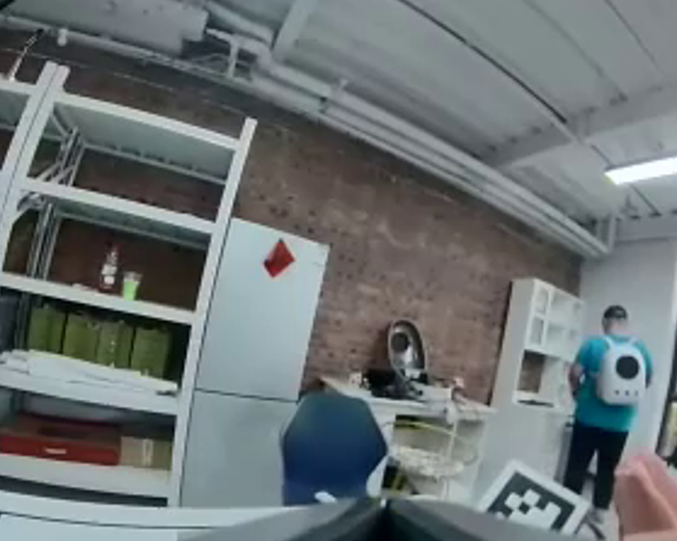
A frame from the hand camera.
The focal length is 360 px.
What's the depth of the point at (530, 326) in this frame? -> ~2.966 metres.
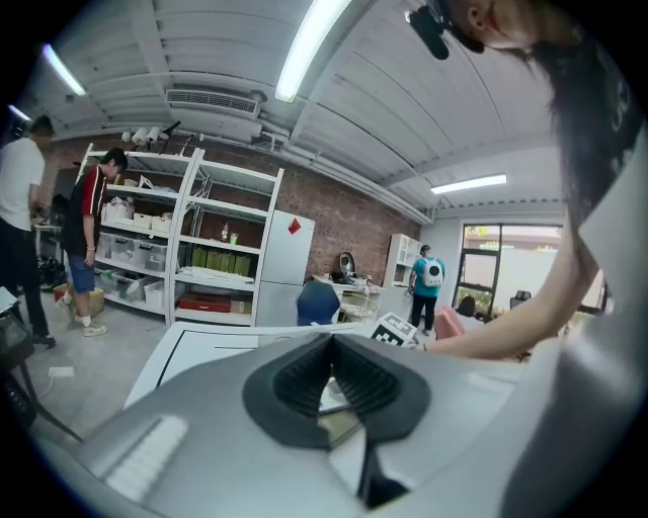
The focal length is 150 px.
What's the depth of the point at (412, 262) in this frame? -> ~3.392 metres.
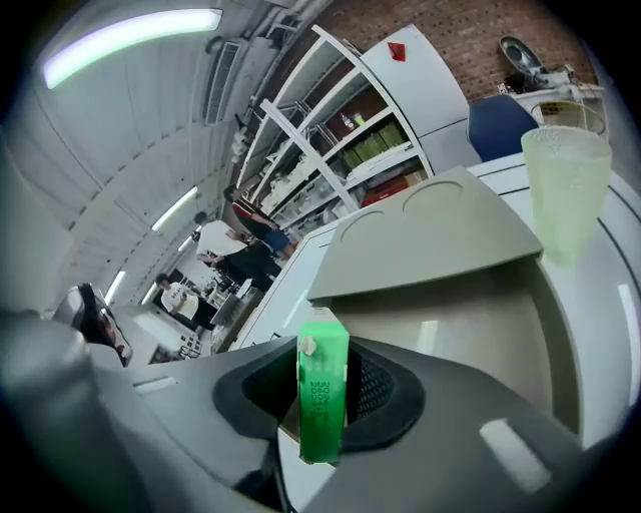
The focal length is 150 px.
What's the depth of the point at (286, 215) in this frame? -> ~2.600 metres.
